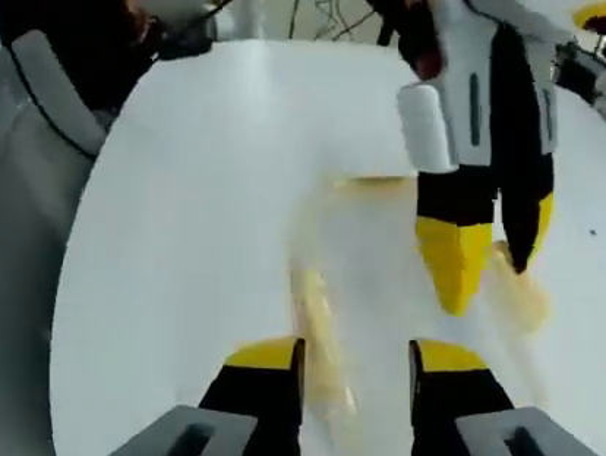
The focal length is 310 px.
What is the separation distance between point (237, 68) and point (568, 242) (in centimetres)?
51.4

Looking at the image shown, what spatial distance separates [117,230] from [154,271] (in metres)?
0.06

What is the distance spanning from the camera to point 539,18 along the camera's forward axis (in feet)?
0.22

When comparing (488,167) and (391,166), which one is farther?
(391,166)

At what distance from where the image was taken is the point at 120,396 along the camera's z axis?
0.524 feet

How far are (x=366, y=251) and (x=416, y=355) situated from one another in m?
0.15

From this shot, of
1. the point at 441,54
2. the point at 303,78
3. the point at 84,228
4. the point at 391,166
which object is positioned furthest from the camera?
the point at 303,78

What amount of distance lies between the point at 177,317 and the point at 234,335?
4.3 cm

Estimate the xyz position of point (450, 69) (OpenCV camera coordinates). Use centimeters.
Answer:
(4.7, -5.2, 8.4)

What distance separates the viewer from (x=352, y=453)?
6.02 inches

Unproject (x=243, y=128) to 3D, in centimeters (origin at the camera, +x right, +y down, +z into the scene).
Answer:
(-6.8, -10.9, 33.0)

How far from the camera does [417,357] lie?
9.5 centimetres

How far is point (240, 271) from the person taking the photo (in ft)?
0.74

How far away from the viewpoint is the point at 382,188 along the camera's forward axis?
0.29 meters

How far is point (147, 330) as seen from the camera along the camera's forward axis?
191 millimetres

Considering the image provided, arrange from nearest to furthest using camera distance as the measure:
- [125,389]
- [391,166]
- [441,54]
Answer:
[441,54]
[125,389]
[391,166]

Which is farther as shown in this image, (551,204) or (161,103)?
(161,103)

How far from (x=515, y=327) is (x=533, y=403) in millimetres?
70

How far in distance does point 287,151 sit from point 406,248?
152 millimetres

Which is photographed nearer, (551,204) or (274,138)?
(551,204)

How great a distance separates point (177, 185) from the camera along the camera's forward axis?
0.27 meters

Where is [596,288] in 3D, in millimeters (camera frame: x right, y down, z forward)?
(318, 77, 224)

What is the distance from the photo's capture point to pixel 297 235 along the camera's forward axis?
249 mm
